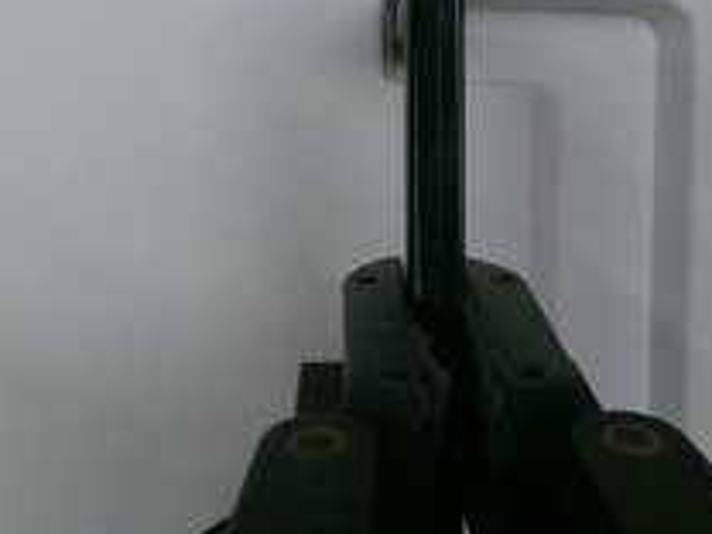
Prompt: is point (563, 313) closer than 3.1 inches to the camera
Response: no

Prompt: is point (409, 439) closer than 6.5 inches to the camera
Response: yes

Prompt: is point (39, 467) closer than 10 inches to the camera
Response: yes

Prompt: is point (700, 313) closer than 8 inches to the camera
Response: yes

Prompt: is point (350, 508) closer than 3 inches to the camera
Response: yes

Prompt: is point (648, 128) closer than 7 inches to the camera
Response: yes

